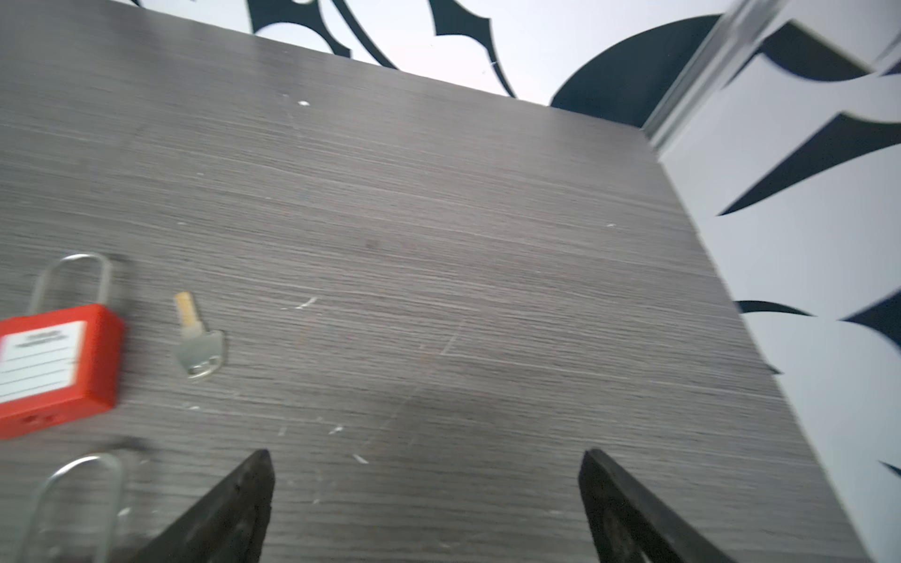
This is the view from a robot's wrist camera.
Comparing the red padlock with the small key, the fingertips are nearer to the small key.
